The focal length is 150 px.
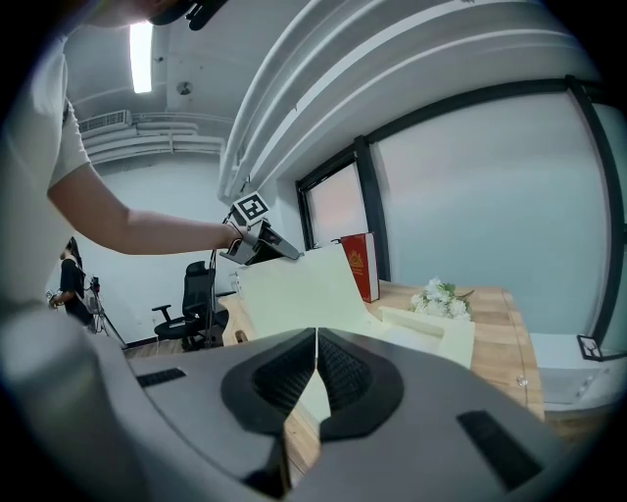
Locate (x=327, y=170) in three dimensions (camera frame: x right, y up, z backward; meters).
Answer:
(0.114, 0.805, -1.305)

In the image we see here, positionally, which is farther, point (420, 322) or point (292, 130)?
point (292, 130)

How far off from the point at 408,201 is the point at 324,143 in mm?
779

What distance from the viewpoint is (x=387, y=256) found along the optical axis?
3.459 feet

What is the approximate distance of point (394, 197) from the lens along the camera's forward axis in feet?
3.187

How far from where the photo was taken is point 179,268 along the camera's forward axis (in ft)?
5.418

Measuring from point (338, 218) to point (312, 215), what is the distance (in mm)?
407

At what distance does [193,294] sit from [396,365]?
6.776 ft

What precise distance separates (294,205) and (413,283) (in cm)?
143.8

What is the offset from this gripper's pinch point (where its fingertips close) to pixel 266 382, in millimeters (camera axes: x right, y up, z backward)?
(-16, -9, 51)

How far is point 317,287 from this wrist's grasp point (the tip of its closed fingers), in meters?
0.262

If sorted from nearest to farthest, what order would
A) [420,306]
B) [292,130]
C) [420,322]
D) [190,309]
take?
[420,322] < [420,306] < [292,130] < [190,309]

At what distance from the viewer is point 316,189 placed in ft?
5.036

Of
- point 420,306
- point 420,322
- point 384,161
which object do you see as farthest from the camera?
point 384,161

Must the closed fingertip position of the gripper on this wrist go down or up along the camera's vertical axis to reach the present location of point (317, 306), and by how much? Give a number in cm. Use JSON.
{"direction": "down", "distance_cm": 7.7}

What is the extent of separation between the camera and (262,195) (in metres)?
1.911

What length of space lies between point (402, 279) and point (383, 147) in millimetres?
1023

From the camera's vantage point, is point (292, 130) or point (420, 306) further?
point (292, 130)

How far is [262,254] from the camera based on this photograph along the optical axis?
35.3 cm

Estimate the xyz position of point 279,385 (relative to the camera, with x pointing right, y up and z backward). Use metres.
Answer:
(-0.020, -0.071, -0.064)

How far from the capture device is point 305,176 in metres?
1.573

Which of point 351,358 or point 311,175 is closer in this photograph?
point 351,358

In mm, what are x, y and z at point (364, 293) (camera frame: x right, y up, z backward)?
(194, -157, -560)

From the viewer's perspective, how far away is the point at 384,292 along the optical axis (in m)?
0.610

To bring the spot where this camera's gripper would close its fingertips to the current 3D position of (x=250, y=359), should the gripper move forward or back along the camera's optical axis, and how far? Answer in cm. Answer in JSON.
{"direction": "back", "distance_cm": 4.7}

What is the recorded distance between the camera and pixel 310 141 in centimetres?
103.1

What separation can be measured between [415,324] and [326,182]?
4.677ft
